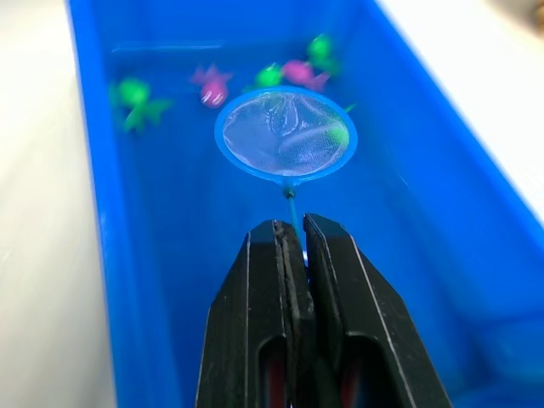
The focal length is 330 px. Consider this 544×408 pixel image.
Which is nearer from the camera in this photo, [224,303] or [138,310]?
[224,303]

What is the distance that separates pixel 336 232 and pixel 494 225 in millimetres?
140

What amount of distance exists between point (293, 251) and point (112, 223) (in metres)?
0.075

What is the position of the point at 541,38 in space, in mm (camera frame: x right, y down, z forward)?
(334, -200, 404)

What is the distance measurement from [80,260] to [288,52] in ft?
0.707

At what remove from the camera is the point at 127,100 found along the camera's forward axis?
0.216m

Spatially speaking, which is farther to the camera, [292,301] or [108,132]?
[108,132]

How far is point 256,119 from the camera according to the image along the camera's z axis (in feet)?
0.603

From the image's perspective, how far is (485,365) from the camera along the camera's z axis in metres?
0.179

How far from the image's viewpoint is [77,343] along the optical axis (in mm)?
165

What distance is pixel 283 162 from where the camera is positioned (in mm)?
170

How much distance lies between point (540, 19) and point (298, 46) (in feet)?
1.196

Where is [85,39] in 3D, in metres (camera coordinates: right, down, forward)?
(-0.092, -0.080, 0.163)

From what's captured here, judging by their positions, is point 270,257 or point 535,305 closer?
point 270,257

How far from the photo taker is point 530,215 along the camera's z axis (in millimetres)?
161

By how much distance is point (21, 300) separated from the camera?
17.0 cm

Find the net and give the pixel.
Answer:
(285, 137)

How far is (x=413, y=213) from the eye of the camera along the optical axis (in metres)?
0.217
